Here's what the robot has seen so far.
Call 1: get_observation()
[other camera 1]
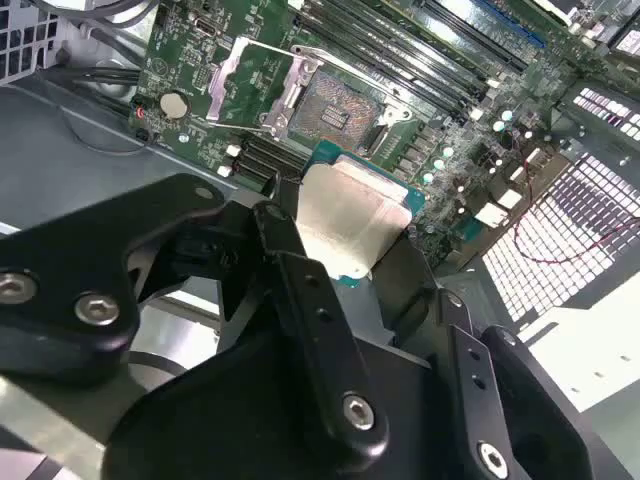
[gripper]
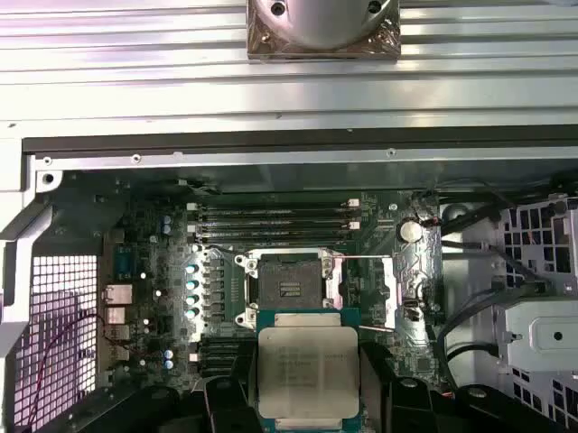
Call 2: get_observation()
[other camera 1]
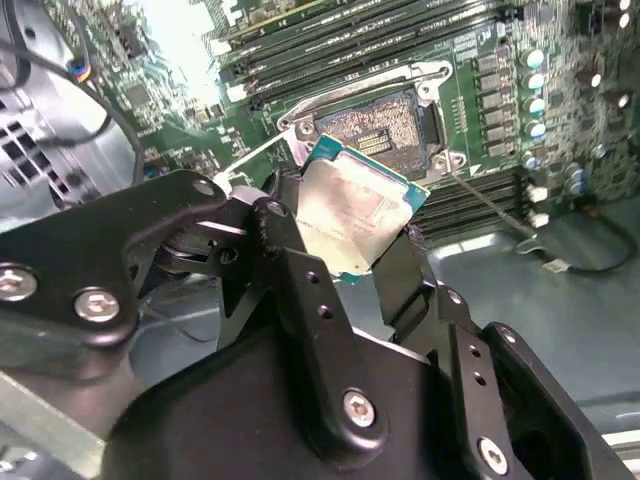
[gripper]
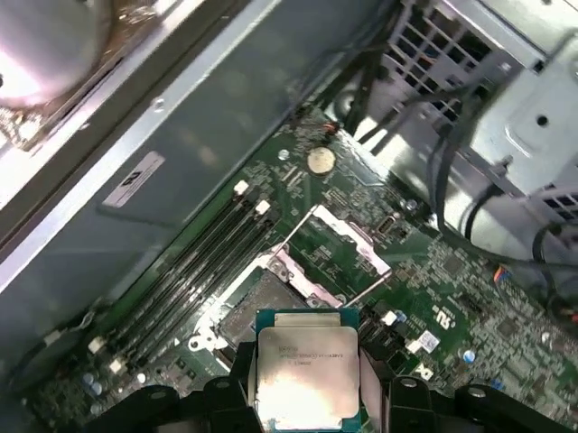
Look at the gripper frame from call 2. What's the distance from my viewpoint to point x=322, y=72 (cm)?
approx. 25.9 cm
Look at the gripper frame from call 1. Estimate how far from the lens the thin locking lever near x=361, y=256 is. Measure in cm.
approx. 33.6 cm
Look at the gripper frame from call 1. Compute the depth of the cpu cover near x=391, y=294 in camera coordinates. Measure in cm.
approx. 33.3 cm
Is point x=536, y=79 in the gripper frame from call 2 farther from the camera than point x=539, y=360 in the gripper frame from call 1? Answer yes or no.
no
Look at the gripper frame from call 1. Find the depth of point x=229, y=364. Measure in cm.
approx. 32.8 cm
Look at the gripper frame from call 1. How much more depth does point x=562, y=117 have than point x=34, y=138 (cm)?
approx. 15.7 cm
